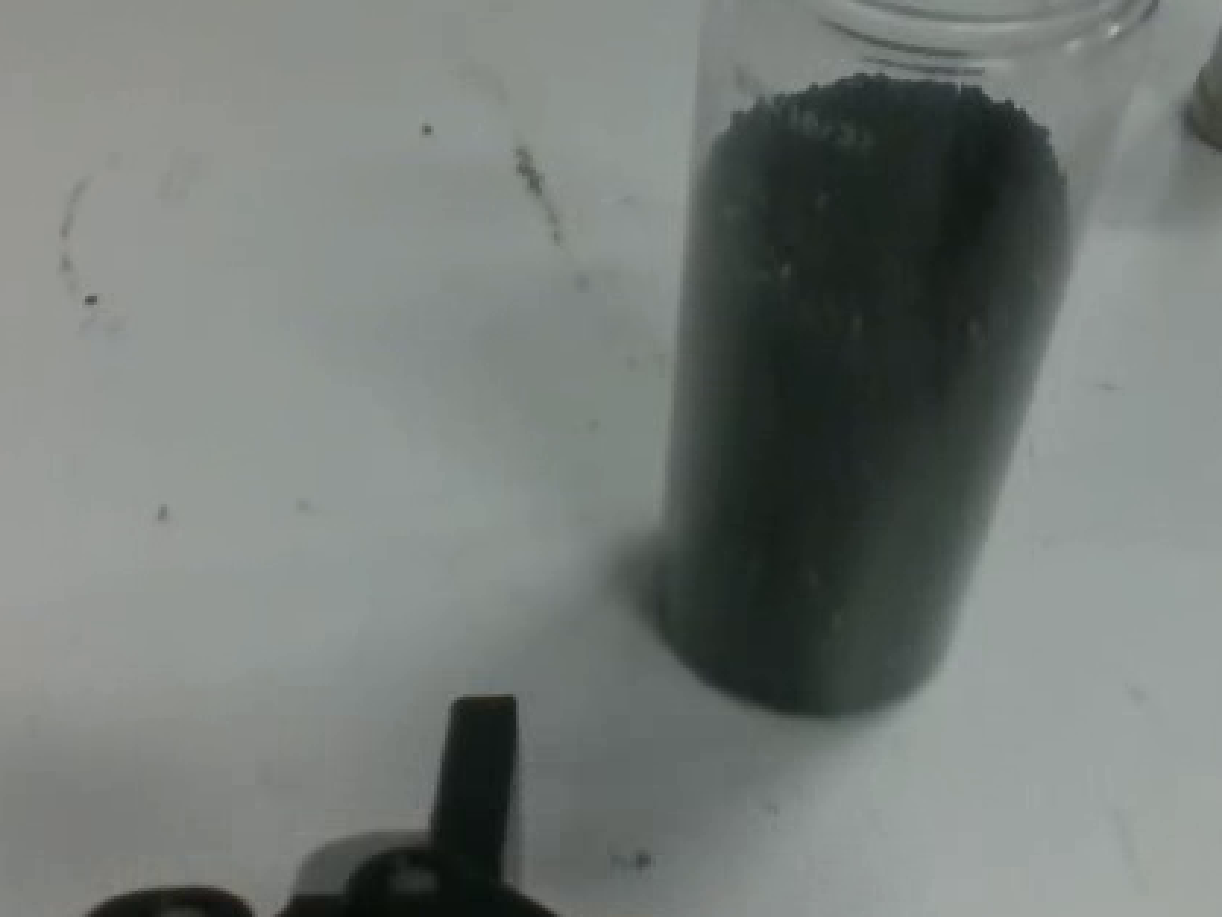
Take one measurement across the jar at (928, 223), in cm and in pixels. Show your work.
Actual span ~ 5.9 cm
Edges: (693, 182), (1071, 248)
Apparent span = sqrt((1071 - 693)**2 + (248 - 182)**2) = 384 px
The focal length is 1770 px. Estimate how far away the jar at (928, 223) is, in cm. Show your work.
Depth = focal length * actual span / apparent span = 1770 * 5.9 / 384 = 27.2 cm
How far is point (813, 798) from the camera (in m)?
0.342
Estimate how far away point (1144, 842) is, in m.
0.339
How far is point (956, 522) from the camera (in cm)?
31.5
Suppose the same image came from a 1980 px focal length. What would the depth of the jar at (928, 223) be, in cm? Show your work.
Depth = focal length * actual span / apparent span = 1980 * 5.9 / 384 = 30.4 cm
